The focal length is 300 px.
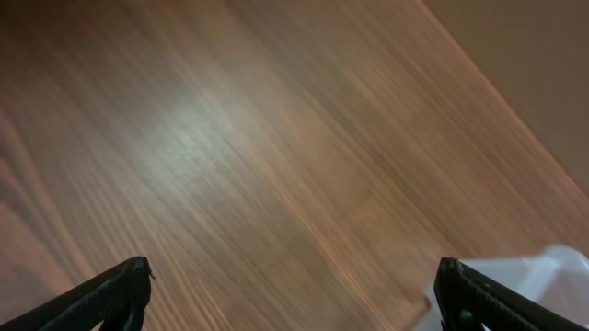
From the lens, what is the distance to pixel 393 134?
1.330 feet

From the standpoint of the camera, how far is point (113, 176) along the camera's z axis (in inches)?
12.53

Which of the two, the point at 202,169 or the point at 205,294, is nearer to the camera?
the point at 205,294

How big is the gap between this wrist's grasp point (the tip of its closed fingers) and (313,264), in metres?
0.260

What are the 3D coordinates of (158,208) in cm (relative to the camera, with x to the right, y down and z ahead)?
(-14.8, 4.5, 32.1)

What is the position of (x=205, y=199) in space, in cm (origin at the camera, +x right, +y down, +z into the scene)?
(-10.1, 3.8, 33.4)

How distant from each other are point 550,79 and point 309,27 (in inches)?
13.20

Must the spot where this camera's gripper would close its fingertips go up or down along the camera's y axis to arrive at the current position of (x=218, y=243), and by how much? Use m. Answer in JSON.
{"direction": "down", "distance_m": 0.050}

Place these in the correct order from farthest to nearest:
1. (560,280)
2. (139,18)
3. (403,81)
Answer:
(403,81) → (139,18) → (560,280)

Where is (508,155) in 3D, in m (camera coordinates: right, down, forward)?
(0.315, -0.015, 0.439)

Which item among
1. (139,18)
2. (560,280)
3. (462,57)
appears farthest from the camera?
(462,57)

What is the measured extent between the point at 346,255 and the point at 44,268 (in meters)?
0.310

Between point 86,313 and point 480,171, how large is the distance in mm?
472

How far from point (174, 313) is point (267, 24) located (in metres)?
0.367

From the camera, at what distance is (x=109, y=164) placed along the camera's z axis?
0.321 metres

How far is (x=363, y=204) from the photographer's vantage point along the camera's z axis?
0.372 meters

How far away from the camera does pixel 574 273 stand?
0.267 meters

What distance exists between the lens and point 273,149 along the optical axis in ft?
1.195

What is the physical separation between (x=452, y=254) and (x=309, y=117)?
254mm

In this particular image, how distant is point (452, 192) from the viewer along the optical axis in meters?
0.404

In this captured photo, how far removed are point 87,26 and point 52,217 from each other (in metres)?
0.225

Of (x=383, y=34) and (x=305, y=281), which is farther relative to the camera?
(x=383, y=34)

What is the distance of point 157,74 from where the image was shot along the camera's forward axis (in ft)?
1.166

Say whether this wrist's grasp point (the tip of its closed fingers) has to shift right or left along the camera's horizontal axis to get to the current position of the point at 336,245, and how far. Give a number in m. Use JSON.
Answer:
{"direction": "right", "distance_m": 0.049}

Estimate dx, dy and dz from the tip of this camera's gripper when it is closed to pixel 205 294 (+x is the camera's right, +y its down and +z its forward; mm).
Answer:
(-93, 101, 216)

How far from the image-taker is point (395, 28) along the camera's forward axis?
45.1 cm

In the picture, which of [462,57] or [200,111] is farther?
[462,57]
